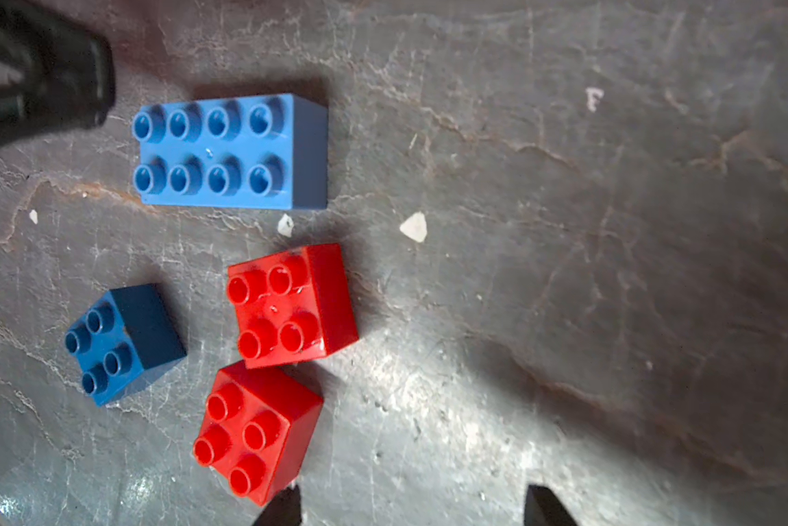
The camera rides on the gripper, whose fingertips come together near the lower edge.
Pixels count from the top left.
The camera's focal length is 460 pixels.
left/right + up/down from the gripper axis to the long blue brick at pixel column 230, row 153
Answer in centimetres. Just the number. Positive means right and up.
[-5.6, 5.0]
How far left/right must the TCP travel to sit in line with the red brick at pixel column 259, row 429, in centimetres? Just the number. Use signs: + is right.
-4.6
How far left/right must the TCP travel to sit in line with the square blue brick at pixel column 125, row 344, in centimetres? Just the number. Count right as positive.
-10.4
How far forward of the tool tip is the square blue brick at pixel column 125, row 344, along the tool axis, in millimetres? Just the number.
75
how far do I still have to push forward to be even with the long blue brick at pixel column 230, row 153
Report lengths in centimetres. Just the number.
8.0
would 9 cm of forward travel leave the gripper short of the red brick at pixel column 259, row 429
nope
